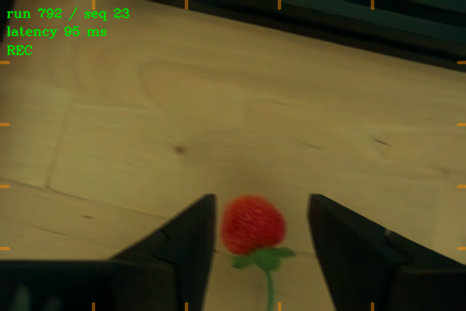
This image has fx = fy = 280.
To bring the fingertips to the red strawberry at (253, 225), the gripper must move 0.0 inches to the left, 0.3 inches down and 0.1 inches back.
